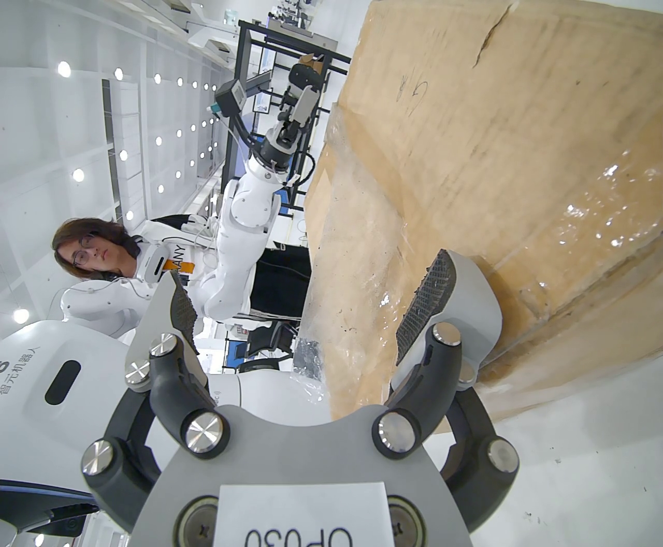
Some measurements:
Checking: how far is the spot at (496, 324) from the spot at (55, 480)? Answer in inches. 19.8in
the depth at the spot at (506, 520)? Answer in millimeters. 187mm
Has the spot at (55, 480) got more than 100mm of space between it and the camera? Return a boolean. True
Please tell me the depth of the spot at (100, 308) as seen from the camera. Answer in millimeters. 518mm
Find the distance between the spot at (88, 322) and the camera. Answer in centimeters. 50.4cm
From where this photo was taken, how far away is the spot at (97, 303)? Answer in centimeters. 51.5cm
